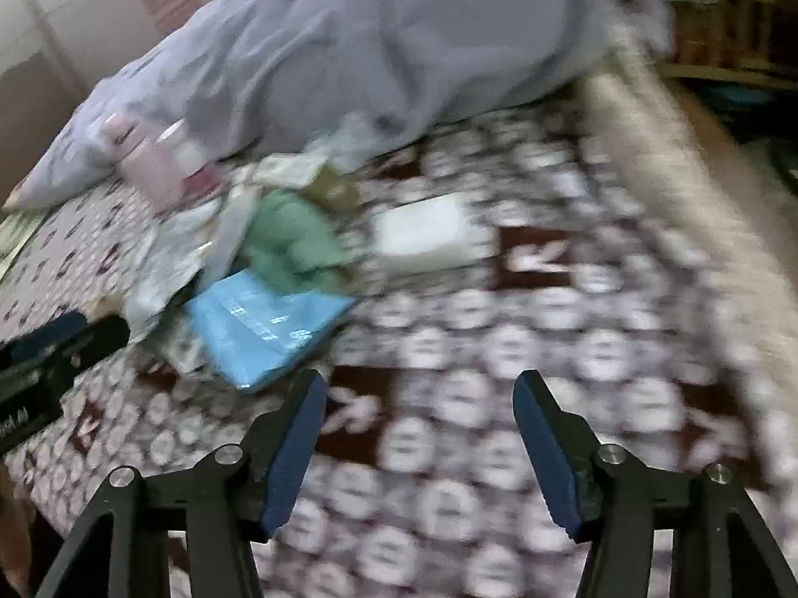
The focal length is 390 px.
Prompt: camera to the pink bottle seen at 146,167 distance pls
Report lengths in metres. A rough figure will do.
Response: 0.42 m

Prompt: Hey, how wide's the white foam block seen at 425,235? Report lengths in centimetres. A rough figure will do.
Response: 6 cm

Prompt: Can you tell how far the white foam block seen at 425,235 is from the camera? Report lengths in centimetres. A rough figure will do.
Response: 23 cm

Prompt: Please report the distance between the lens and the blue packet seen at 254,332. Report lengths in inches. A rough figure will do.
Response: 8 in

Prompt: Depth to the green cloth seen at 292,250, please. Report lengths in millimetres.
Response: 261 mm

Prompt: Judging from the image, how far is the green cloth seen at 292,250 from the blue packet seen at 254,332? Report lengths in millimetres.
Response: 75 mm

